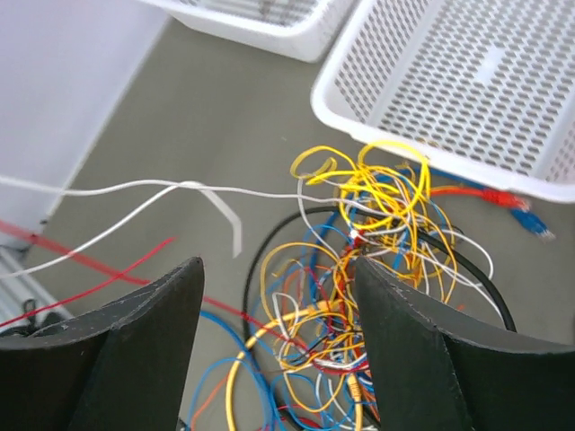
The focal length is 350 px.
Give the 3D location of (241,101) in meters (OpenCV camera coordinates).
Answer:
(-0.070, -0.177, 0.530)

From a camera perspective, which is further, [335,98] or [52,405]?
[335,98]

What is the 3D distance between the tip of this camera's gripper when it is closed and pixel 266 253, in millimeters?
299

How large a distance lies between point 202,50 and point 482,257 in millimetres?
525

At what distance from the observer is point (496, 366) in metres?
0.05

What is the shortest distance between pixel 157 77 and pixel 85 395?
64.5cm

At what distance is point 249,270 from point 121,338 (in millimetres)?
375

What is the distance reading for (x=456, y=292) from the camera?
1.176ft

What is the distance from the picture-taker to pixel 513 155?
371 mm

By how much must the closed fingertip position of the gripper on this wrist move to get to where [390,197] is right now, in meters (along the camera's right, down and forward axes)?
(0.107, -0.041, 0.204)

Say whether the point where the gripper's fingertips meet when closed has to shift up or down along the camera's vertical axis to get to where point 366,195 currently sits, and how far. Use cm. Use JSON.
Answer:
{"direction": "up", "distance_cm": 4.5}

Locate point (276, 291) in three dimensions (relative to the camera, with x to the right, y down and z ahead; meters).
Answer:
(-0.013, 0.088, 0.427)

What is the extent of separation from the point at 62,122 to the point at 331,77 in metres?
0.53

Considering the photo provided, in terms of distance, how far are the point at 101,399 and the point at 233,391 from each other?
1.265 ft

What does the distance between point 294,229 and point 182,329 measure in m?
0.33

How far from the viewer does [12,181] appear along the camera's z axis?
602 millimetres

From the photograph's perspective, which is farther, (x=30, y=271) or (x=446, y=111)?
(x=30, y=271)

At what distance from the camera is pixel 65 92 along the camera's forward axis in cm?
61.6

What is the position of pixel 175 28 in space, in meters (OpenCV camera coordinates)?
(-0.202, -0.344, 0.631)

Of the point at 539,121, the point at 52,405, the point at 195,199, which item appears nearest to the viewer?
the point at 52,405

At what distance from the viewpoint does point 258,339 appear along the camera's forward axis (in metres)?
0.42

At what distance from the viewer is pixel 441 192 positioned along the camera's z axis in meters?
0.39

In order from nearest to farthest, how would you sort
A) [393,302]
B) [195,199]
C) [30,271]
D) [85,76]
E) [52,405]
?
[52,405] < [393,302] < [195,199] < [30,271] < [85,76]

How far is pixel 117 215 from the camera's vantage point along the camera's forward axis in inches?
21.85

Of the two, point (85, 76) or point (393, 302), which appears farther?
point (85, 76)

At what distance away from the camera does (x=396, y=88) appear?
1.439 feet

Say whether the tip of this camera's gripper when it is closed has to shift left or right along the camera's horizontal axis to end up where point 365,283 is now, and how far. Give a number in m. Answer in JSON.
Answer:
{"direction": "right", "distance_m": 0.033}
